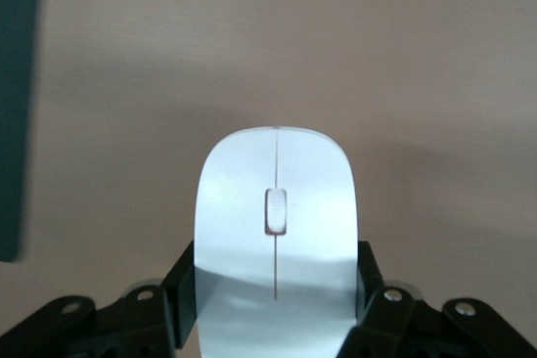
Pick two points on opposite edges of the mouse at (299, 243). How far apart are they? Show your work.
Physical span ~ 5.6 cm
Edges: (195, 243), (356, 243)
Span in the image = 356 - 195 = 161 px
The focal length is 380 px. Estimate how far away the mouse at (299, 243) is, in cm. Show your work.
Depth = focal length * physical span / span in the image = 380 * 5.6 / 161 = 13.2 cm
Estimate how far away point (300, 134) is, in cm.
13.5
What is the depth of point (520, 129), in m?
0.22
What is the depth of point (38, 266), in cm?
28.0
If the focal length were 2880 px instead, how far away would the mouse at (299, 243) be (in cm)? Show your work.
Depth = focal length * physical span / span in the image = 2880 * 5.6 / 161 = 100.2 cm
